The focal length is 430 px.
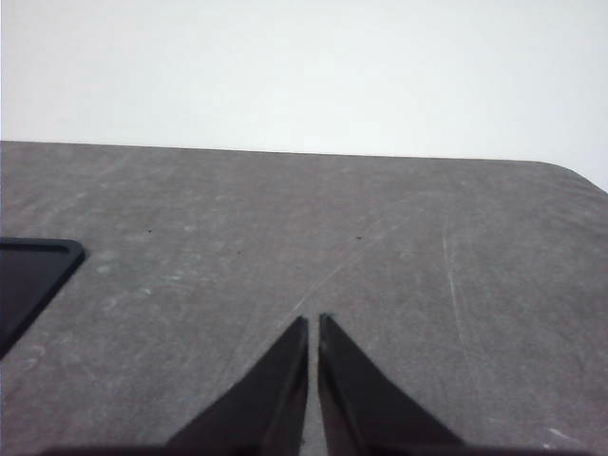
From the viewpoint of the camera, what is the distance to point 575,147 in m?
0.730

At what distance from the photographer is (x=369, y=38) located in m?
0.650

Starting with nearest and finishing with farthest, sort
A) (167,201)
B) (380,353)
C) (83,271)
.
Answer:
(380,353), (83,271), (167,201)

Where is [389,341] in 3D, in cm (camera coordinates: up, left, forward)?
(-8.8, -5.9, 32.9)

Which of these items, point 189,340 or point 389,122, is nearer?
point 189,340

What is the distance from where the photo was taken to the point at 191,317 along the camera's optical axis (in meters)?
0.343

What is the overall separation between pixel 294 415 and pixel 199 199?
0.486 meters

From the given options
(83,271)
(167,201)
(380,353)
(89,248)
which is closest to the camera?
(380,353)

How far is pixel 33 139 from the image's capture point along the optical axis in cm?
71.8

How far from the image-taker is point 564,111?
0.701m

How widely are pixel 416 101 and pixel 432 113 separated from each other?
0.114 feet

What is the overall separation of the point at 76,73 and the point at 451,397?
694mm

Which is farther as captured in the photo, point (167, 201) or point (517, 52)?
point (517, 52)

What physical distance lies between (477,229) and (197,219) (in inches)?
12.87

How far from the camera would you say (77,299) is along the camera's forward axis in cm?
35.6

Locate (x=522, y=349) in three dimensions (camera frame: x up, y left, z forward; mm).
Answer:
(-93, -161, 329)

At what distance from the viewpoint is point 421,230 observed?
49.7 centimetres

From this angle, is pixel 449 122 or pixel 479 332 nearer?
pixel 479 332

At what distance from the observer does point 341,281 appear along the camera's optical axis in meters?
0.397

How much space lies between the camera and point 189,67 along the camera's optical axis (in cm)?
66.8

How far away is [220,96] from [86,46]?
0.683 feet

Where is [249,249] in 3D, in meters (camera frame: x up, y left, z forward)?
(-0.023, 0.065, 0.440)

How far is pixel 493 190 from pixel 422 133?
161 millimetres
